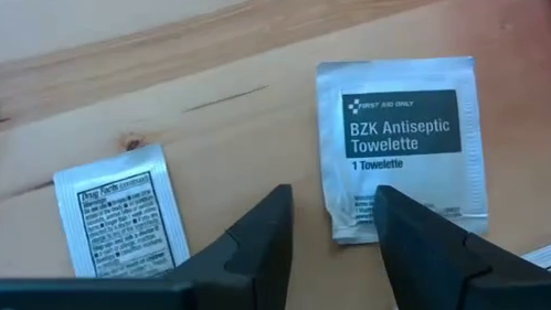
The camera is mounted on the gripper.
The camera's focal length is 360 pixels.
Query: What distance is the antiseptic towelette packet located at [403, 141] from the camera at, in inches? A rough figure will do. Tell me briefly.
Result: The antiseptic towelette packet located at [403, 141] lies at roughly 4 inches from the camera.
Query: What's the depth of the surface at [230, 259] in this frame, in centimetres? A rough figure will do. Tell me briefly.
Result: From where the picture was taken, the surface at [230, 259] is about 6 centimetres away.
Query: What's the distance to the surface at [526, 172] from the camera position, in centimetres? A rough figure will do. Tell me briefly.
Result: In this image, the depth of the surface at [526, 172] is roughly 10 centimetres.
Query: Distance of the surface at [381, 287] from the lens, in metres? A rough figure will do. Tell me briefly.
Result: From the viewpoint of this photo, the surface at [381, 287] is 0.10 metres away.
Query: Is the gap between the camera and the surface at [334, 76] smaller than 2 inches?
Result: No
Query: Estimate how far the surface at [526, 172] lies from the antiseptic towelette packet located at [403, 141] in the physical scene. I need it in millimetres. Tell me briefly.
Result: Straight-line distance, the antiseptic towelette packet located at [403, 141] to the surface at [526, 172]: 39 millimetres.
